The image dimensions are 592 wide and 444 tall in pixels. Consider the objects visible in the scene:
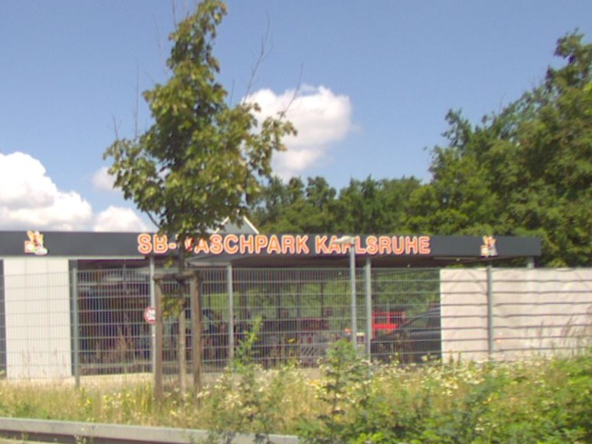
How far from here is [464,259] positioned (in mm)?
28150

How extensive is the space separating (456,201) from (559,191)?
13.9m

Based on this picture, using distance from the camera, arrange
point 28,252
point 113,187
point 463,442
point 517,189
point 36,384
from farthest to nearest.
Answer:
point 517,189
point 28,252
point 36,384
point 113,187
point 463,442

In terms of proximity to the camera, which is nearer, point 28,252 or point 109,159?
point 109,159

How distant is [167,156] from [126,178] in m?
0.67

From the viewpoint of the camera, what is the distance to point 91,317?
40.9 ft

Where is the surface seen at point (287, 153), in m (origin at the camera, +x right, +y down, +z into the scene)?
(-0.13, -0.72, 9.67)

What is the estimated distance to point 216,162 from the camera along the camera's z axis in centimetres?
891

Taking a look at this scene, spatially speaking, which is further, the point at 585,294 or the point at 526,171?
the point at 526,171

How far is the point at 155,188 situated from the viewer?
9.54 meters

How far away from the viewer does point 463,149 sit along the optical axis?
5749cm

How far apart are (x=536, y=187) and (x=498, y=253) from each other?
28.4 ft

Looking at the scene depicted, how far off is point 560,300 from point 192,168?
9730mm

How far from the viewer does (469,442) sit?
16.7ft

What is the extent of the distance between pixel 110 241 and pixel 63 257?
1334mm

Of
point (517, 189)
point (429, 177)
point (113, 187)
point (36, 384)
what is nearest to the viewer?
point (113, 187)

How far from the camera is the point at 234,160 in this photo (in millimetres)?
8755

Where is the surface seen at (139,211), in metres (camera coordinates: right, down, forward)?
(-1.73, -0.14, 9.45)

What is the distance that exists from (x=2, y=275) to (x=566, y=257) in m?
20.7

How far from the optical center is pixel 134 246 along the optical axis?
22371 mm

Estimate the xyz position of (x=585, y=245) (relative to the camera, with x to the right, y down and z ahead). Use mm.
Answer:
(11065, 1044, 37072)

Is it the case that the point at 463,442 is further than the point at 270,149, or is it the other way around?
the point at 270,149

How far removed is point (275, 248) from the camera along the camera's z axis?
2456 cm
